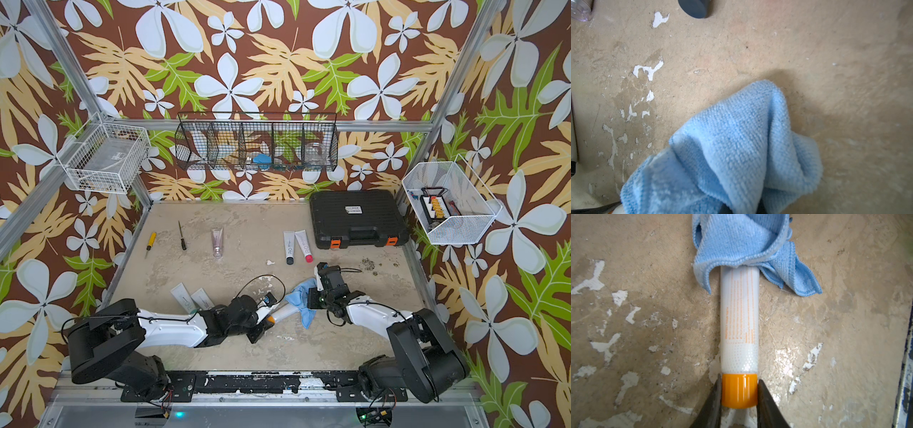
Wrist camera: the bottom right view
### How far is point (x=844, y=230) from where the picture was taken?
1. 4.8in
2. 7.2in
2

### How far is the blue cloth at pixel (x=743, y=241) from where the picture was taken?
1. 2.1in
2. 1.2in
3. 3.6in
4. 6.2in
3

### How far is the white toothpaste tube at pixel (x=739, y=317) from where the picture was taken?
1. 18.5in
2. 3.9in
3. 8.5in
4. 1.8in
2

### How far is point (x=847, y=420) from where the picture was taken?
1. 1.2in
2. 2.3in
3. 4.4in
3

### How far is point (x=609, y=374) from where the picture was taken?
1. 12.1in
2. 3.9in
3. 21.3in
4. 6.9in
2

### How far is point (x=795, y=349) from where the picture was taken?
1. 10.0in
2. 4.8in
2

